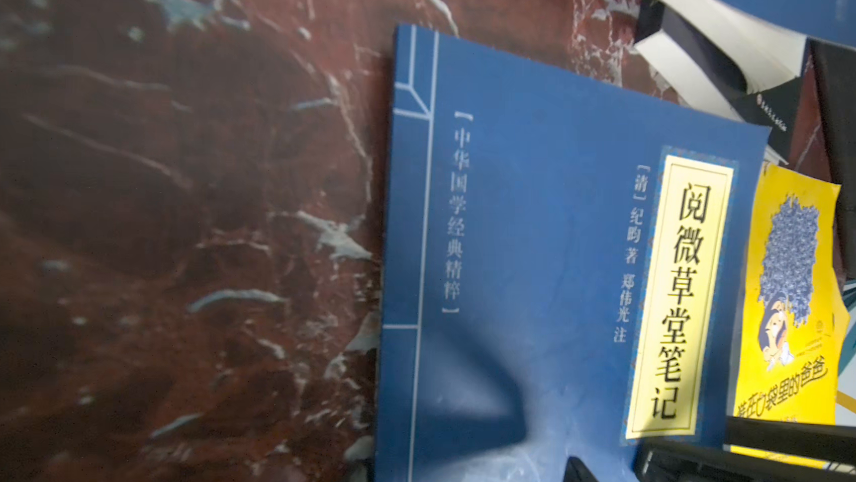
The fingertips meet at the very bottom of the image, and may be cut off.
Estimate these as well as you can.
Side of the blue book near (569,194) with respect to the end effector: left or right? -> right
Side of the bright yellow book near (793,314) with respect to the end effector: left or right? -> right
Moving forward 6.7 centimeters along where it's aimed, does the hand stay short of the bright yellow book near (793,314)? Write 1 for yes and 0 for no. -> 1
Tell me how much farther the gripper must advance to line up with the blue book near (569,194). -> about 3.7 centimeters
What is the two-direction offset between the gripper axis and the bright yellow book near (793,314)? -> 24.8 centimeters right and 4.8 centimeters down
